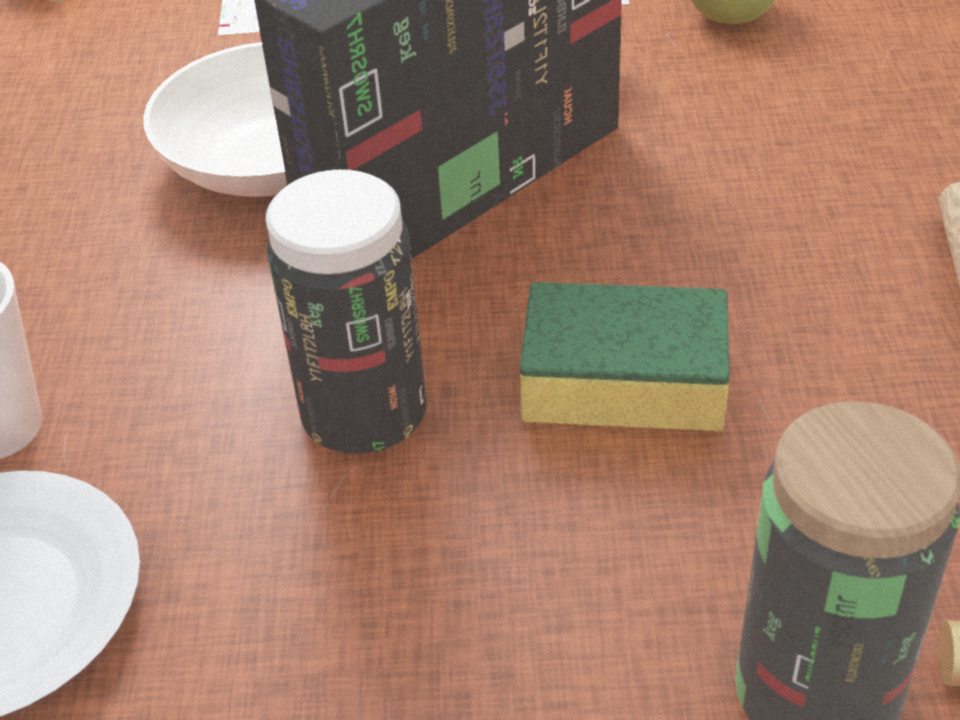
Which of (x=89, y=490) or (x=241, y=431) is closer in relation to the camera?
(x=89, y=490)

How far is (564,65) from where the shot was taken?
80.5cm

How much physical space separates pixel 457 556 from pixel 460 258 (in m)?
0.216

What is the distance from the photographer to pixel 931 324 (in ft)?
2.408

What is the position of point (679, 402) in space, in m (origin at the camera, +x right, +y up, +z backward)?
(0.098, -0.021, -0.672)

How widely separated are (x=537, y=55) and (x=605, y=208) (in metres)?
0.100

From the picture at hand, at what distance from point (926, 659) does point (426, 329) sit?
31.1cm

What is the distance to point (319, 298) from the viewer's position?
60.8cm

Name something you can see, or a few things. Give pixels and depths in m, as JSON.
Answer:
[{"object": "sponge", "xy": [625, 356], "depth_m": 0.671}]

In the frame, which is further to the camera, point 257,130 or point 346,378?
point 257,130

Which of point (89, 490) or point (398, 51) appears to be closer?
point (89, 490)

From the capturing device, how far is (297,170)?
751 millimetres

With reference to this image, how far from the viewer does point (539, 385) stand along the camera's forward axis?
675 mm

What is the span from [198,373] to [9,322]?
113 mm

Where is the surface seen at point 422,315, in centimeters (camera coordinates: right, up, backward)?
(-3.2, 2.5, -75.9)

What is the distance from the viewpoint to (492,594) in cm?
62.1

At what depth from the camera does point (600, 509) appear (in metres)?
0.654

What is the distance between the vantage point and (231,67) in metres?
0.896
